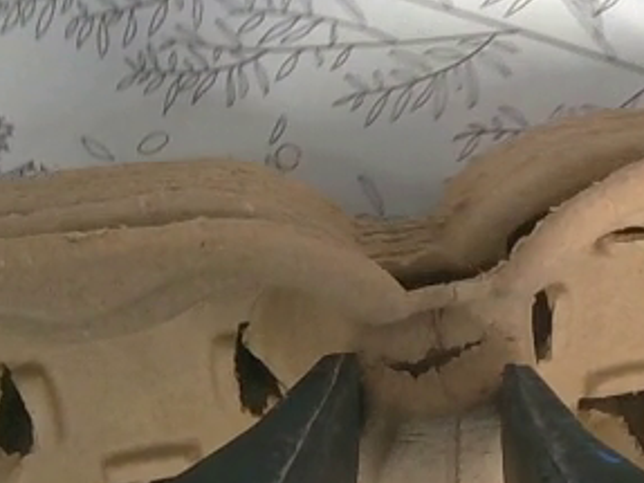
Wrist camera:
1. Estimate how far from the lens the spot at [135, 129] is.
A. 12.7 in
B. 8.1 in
B
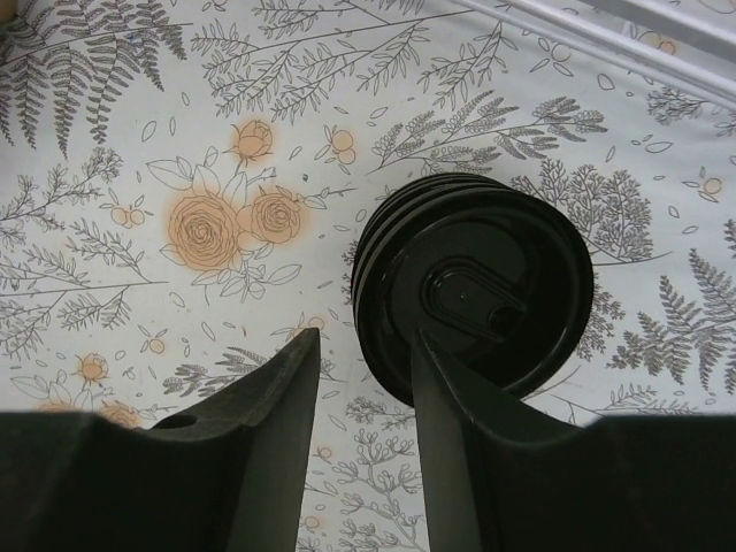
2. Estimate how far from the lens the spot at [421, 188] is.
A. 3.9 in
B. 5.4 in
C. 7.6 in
C
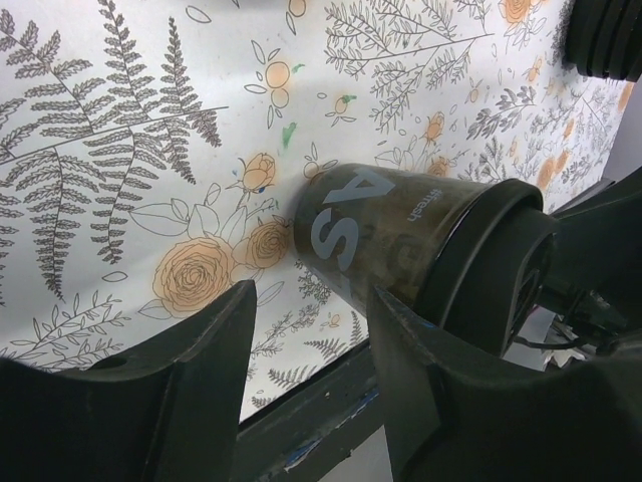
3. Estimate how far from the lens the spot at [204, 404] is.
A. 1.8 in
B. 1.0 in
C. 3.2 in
C
